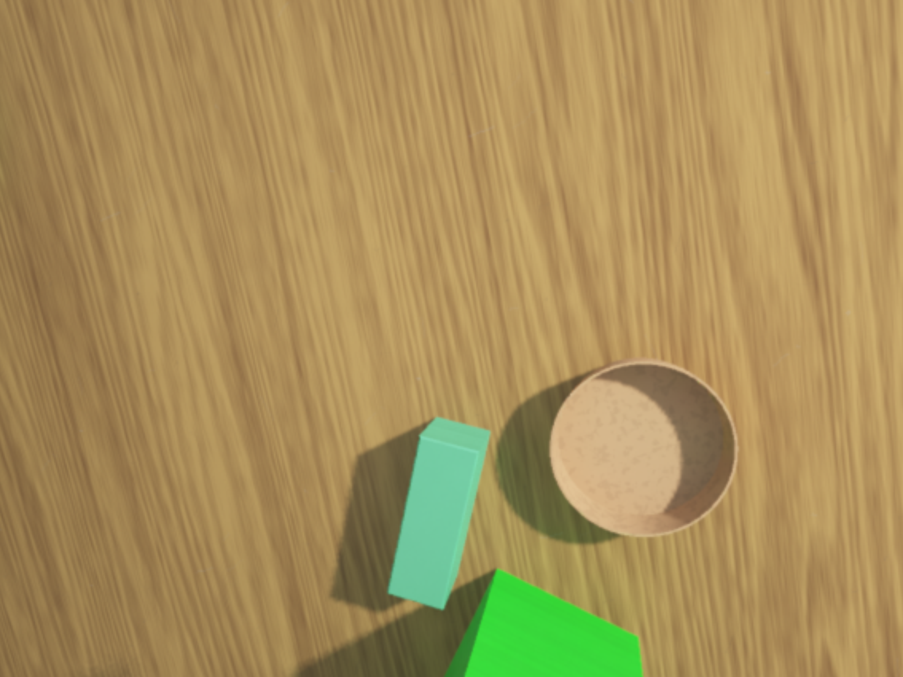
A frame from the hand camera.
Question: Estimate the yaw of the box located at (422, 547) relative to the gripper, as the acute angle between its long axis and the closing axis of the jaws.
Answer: 76 deg

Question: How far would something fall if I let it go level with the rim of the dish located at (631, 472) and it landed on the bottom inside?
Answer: 19 mm

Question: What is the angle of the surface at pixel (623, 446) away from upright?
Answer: 90 deg

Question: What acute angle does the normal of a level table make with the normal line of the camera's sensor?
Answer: 14 deg

